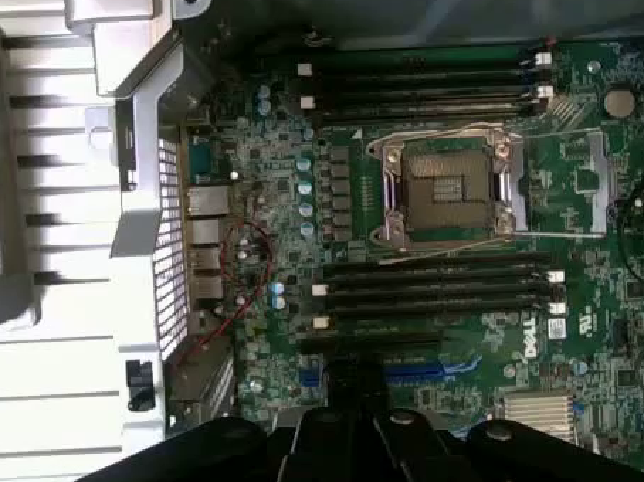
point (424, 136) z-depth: 13.9 inches
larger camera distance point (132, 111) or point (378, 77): point (378, 77)
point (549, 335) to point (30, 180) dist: 14.1 inches
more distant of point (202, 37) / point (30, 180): point (30, 180)
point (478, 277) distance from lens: 14.2 inches
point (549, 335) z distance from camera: 14.5 inches
